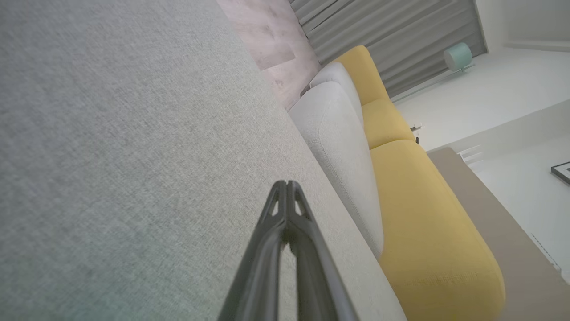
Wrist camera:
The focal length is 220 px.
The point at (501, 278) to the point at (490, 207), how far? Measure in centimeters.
59.6 cm
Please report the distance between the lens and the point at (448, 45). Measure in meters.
2.839 m
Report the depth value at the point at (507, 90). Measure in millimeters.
1817 mm
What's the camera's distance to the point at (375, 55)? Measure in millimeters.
3102 mm
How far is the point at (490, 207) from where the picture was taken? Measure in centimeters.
110.3 cm
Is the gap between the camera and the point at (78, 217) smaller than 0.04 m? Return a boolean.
false
